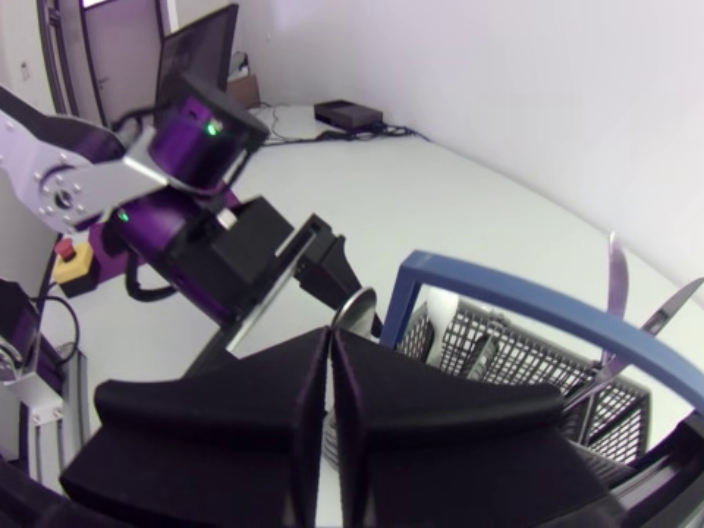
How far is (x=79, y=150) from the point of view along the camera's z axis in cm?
13.2

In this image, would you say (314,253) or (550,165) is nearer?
(314,253)

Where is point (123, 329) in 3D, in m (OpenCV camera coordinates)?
(-0.319, 0.097, 0.384)

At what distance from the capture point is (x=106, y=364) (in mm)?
337

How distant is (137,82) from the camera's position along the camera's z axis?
9.761ft

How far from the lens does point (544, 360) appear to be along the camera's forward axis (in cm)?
24.0

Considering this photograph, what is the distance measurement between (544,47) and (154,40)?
13.824 feet

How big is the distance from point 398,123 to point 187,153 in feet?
3.021

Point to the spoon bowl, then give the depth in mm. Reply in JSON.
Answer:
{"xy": [355, 304], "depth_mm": 233}

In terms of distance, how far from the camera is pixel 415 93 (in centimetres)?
84.5

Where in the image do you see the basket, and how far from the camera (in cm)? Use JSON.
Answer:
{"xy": [524, 360], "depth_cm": 24.3}

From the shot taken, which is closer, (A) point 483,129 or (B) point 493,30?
(B) point 493,30

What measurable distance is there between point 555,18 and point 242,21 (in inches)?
79.82

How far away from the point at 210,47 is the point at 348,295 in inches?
31.25

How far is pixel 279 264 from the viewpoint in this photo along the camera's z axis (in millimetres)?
224

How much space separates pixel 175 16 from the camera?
106.0 cm

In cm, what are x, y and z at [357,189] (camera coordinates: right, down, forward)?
(1.1, -14.9, 65.9)

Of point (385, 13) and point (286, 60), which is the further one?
point (286, 60)

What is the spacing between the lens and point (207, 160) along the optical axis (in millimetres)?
170
